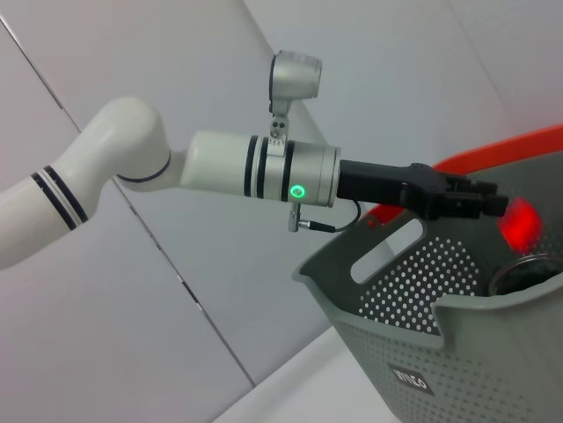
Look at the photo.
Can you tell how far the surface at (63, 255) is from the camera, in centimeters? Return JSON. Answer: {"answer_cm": 77.2}
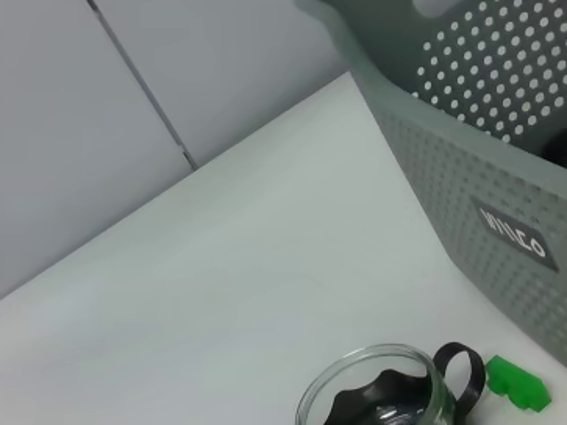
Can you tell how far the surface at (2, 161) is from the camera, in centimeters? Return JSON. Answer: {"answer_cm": 78.3}
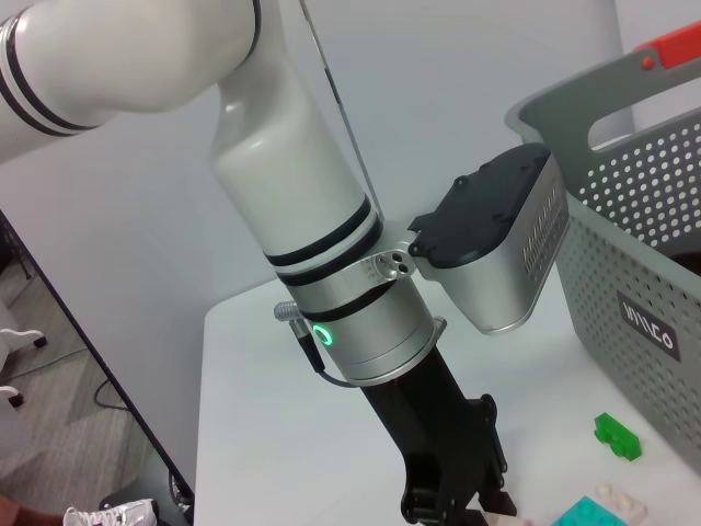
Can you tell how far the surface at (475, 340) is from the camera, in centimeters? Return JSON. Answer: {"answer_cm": 57.3}
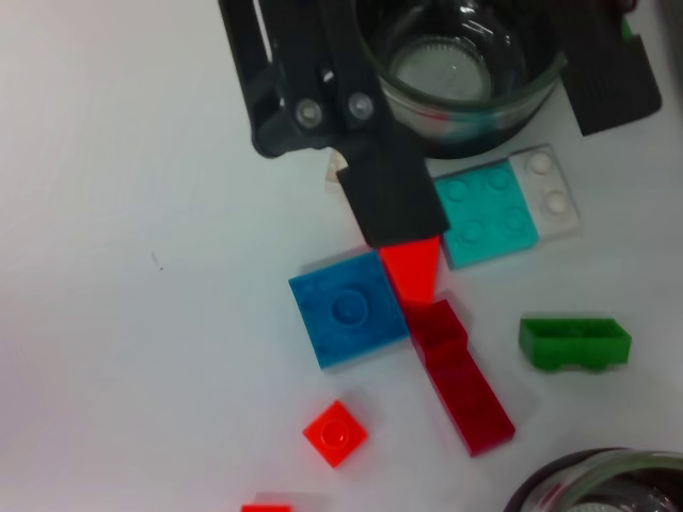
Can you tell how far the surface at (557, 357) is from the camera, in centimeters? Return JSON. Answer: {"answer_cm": 21.0}
